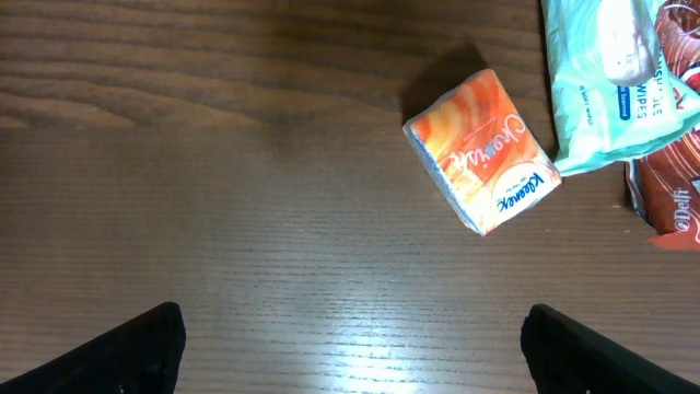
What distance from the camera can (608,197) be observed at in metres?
0.216

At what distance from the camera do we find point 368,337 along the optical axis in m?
0.225

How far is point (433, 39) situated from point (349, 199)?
4.07 inches

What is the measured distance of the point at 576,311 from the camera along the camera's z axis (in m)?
0.226

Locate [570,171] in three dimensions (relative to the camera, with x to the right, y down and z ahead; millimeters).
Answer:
(122, -15, 198)

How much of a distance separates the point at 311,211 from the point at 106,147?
12.5 cm

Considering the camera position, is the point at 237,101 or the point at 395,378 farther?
the point at 395,378

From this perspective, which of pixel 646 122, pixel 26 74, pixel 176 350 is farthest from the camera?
pixel 26 74

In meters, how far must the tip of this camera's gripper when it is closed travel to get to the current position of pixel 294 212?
0.126

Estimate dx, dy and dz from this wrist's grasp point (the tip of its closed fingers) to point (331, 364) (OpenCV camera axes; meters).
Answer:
(-0.013, 0.074, 0.132)

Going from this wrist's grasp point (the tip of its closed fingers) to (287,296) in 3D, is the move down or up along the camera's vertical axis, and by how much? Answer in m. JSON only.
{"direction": "down", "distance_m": 0.027}

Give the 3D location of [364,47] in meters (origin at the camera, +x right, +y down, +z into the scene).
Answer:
(0.006, -0.085, 0.201)

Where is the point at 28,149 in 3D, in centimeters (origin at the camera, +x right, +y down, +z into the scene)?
(-18.9, -2.8, 20.5)

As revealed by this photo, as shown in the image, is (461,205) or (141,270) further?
(141,270)

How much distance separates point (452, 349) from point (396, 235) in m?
0.084

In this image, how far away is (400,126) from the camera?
20.8 cm

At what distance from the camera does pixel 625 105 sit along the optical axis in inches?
6.90

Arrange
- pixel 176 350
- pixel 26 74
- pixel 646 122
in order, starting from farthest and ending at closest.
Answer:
pixel 26 74 → pixel 646 122 → pixel 176 350

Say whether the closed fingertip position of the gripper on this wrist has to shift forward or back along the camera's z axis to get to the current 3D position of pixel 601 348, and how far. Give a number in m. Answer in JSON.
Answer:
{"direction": "back", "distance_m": 0.027}

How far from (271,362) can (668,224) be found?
0.790 feet

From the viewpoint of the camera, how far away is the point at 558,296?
0.737 feet

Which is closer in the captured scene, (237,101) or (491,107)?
(491,107)

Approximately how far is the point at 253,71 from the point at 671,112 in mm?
214

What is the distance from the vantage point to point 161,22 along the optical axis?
19.7cm

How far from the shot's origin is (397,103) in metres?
0.206

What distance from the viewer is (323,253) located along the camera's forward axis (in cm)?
21.8

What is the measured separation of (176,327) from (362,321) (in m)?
0.148
